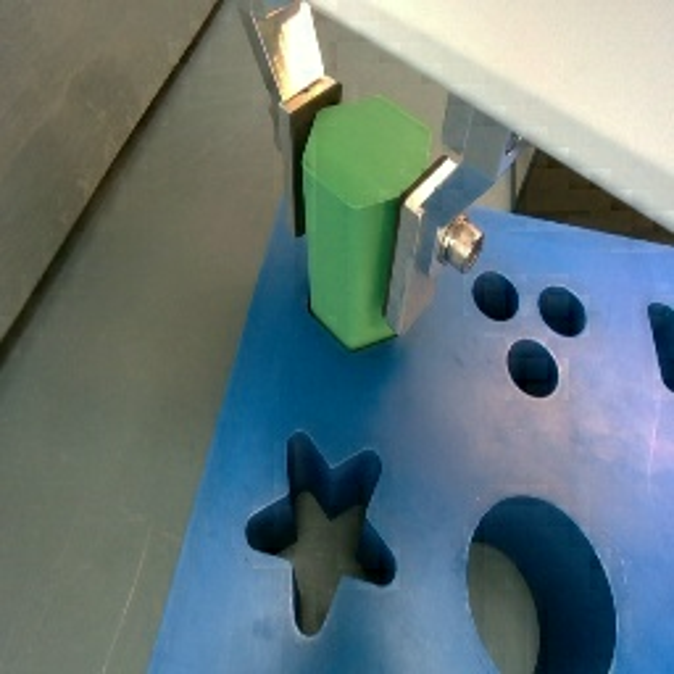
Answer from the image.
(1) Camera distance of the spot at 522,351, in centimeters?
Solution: It's about 16.0 centimeters away.
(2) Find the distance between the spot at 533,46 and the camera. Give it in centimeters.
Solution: Its depth is about 6.7 centimeters.
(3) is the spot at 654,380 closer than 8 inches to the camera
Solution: Yes.
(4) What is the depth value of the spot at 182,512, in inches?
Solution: Depth: 7.1 inches.
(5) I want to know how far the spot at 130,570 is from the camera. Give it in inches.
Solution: Roughly 6.7 inches from the viewpoint.
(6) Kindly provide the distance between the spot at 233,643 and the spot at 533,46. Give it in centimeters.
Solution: roughly 12.5 centimeters
